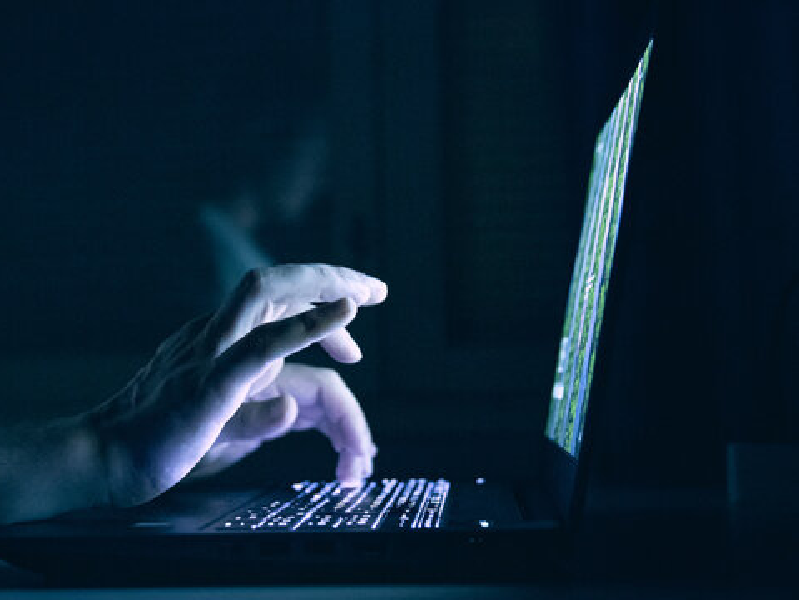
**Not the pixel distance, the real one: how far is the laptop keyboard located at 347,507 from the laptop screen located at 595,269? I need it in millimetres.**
Close to 156 mm.

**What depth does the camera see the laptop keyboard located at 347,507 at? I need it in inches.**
The camera is 24.4 in from the laptop keyboard located at 347,507.

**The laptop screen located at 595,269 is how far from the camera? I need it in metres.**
It's about 0.618 m away.

